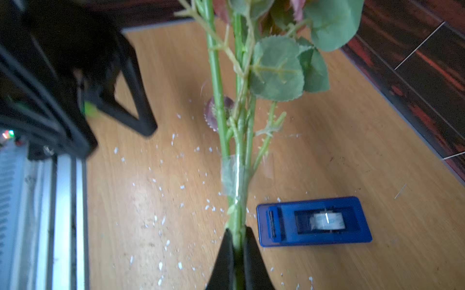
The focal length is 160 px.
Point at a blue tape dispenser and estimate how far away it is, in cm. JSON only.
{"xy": [320, 221], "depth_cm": 23.0}
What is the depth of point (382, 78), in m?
0.452
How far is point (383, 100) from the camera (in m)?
0.436
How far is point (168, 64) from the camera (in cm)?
43.0
